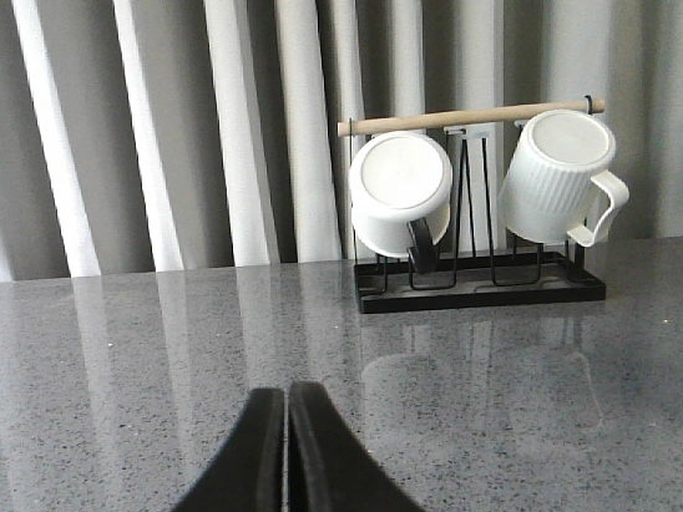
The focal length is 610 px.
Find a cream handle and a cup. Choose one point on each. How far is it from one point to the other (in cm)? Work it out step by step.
Cream handle: pixel (617, 192), depth: about 50.5 cm
Cup: pixel (565, 152), depth: about 52.0 cm
Gap in the image plane: about 5.1 cm
Depth gap = 52.0 - 50.5 = 1.5 cm
Straight-line distance = sqrt(gap in the image plane^2 + depth gap^2) = sqrt(5.1^2 + 1.5^2) = 5.3 cm
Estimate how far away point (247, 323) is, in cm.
58.9
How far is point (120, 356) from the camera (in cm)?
53.4
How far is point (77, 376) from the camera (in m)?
0.50
